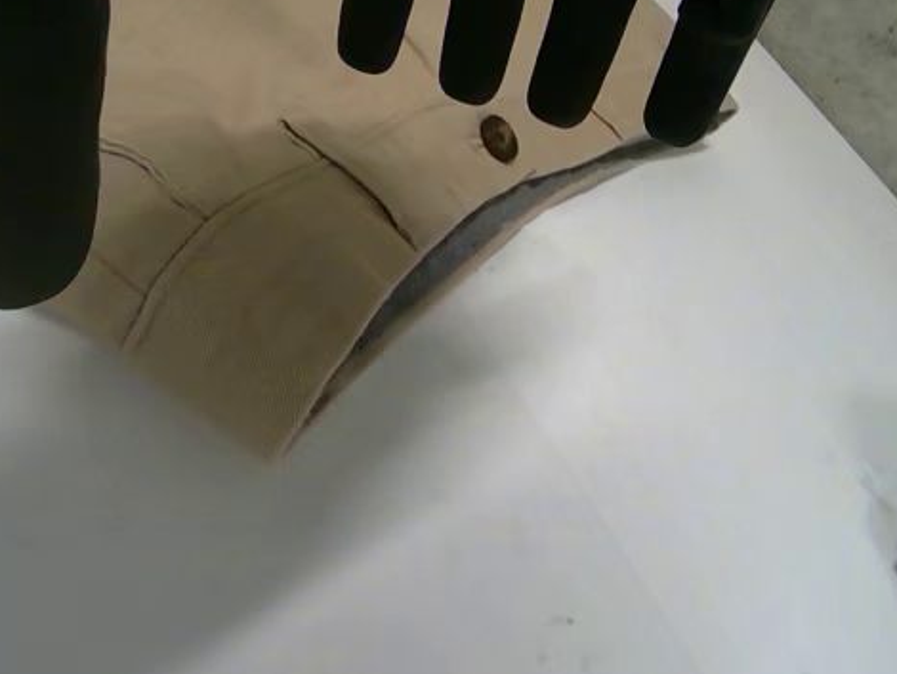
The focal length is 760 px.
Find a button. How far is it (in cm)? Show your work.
Pixel: (497, 134)
Opposite edges: (487, 116), (510, 162)
Size in pixels = √((510 - 487)² + (162 - 116)²) = 51 px
Real size ≈ 2.0 cm
Distance = focal length × real size / size in pixels = 760 × 2.0 / 51 = 29.8 cm
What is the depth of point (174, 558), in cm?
15.4
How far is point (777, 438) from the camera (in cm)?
29.1
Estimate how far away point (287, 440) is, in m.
0.172
